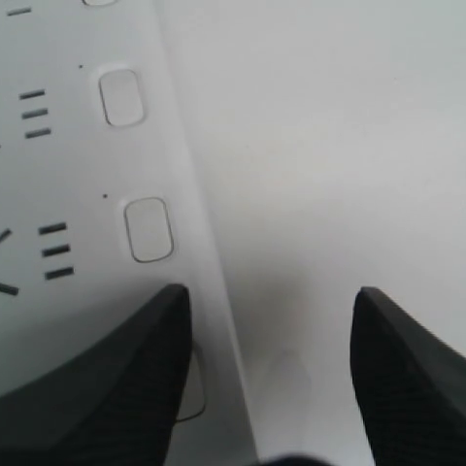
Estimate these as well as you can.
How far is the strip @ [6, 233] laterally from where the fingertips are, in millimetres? left by 69 millimetres
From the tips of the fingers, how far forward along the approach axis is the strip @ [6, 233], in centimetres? ~1.6 centimetres
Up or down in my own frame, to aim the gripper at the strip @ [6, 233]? up
